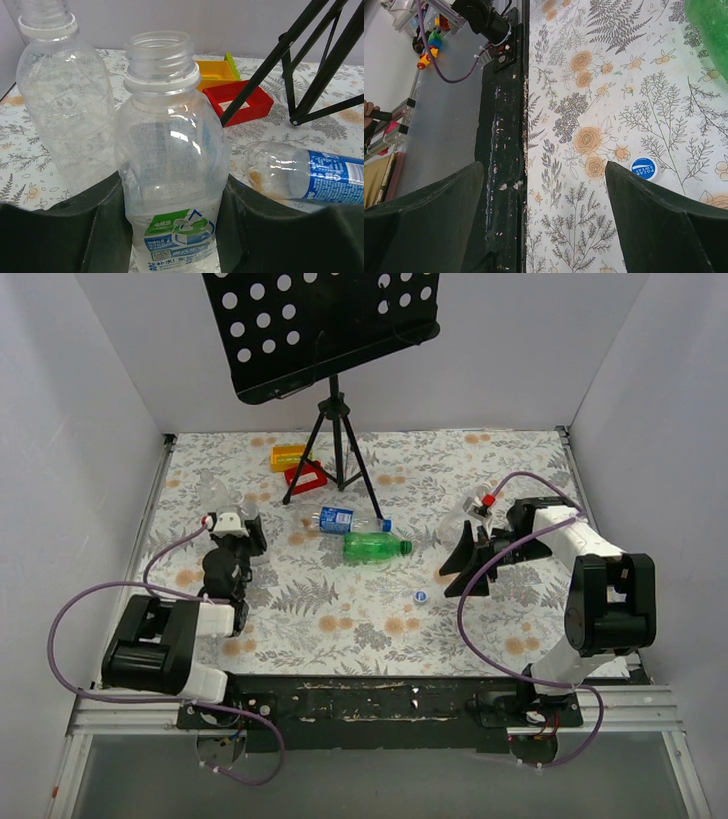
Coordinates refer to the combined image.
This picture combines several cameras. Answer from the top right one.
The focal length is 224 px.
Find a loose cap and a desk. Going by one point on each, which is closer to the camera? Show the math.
Loose cap: at (643, 169), depth ≈ 24.0 cm
Desk: at (591, 85), depth ≈ 34.3 cm
Compare the depths: 24.0 < 34.3
Answer: loose cap
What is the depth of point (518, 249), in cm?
32.1
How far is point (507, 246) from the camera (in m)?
0.33
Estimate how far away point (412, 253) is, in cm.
7.2
